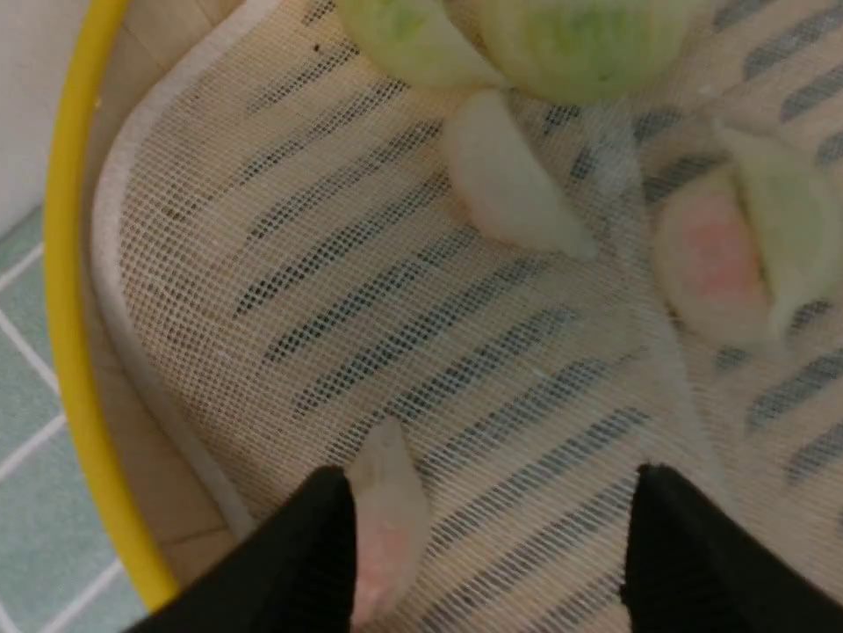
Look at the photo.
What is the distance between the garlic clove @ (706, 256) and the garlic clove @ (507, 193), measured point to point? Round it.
Roughly 5cm in a straight line.
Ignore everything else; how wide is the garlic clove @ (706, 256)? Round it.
2cm, roughly.
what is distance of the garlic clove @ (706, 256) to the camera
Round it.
18cm from the camera.
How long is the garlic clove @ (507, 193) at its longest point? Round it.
About 4cm, I think.
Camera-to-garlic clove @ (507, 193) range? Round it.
It's about 18cm away.
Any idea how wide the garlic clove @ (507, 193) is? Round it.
About 2cm, judging by the image.
